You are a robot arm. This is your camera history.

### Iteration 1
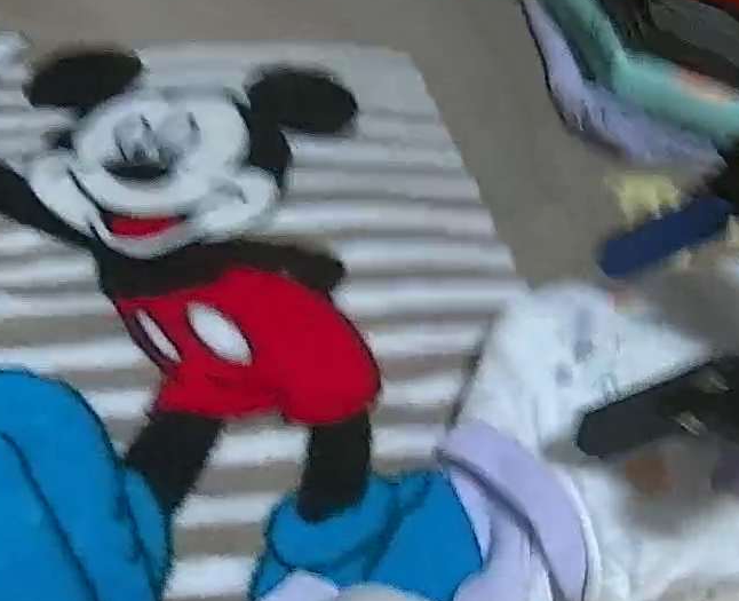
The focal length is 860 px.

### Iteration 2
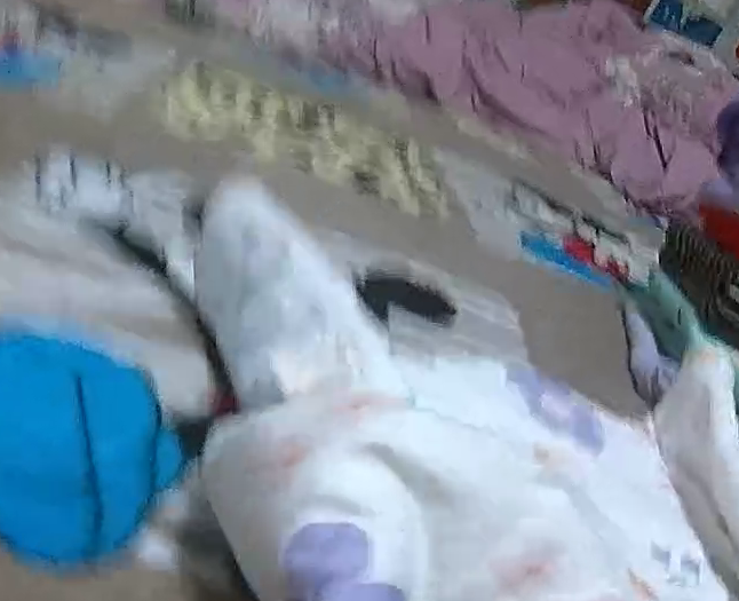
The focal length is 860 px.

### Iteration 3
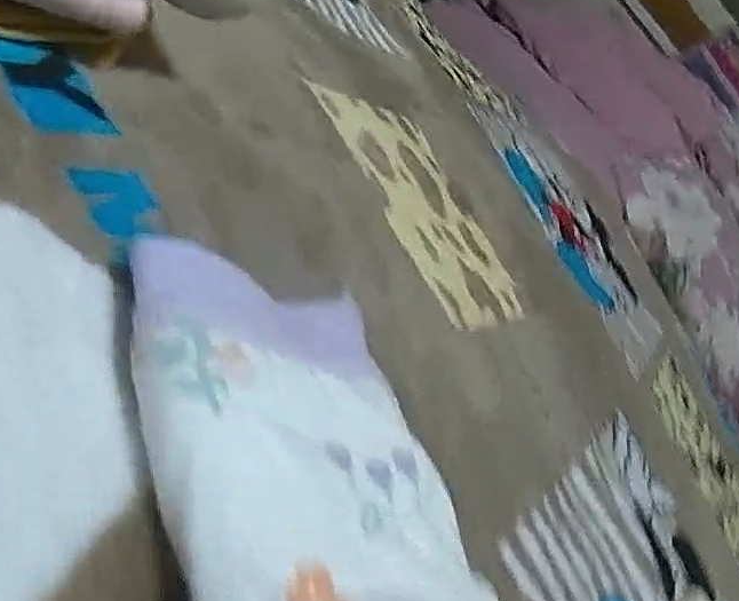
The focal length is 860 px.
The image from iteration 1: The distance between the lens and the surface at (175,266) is 31.4 centimeters.
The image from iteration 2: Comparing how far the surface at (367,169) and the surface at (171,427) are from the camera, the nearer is the surface at (171,427).
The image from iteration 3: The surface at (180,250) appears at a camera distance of 19.3 centimeters.
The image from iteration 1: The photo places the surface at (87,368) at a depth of 27.2 centimeters.
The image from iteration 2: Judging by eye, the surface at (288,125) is 82.0 centimeters from the camera.
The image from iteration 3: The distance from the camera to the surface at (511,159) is 80.8 centimeters.
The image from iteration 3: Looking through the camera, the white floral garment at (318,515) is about 17.5 centimeters away.
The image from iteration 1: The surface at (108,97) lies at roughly 39.1 centimeters from the camera.
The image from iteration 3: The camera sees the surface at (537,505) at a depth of 33.7 centimeters.
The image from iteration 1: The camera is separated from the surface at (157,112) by 38.7 centimeters.
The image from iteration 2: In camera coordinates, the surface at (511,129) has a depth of 140.6 centimeters.
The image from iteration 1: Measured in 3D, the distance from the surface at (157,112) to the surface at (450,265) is 15.6 centimeters.
